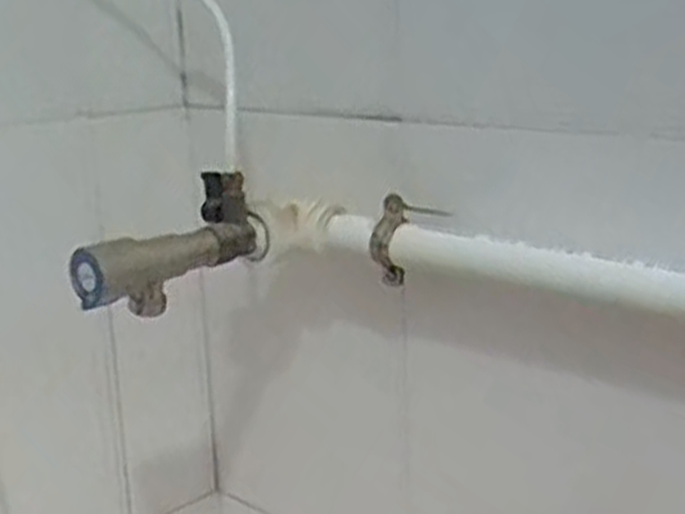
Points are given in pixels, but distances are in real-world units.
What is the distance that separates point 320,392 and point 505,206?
0.21m

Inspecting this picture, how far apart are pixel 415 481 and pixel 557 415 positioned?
116mm

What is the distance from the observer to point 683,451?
1.589 ft

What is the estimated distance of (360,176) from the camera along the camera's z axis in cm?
56.4

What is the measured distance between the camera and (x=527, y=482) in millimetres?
556

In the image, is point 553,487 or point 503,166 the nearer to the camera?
point 503,166

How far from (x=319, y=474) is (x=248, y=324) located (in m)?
0.12

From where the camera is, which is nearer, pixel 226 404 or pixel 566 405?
pixel 566 405

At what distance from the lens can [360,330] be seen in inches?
23.34

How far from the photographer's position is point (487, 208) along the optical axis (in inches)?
20.30

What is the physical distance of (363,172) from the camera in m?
0.56

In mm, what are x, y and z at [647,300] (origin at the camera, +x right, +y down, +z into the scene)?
(135, 19, 426)

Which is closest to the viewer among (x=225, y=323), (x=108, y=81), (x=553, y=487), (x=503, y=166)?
(x=503, y=166)

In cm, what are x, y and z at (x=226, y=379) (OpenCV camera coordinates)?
(-8.6, 9.1, 71.3)

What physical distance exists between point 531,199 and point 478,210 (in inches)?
1.16

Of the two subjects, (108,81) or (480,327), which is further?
(108,81)

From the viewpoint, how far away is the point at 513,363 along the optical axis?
0.53m

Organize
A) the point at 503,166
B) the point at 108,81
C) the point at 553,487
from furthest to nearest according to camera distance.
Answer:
the point at 108,81 > the point at 553,487 > the point at 503,166

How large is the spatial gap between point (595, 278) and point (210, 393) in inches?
14.65

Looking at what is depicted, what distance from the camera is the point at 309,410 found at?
65.7 cm

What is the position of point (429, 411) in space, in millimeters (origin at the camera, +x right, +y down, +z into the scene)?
(53, 93, 580)

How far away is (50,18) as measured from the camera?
57.8 centimetres

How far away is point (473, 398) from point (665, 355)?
0.449 feet
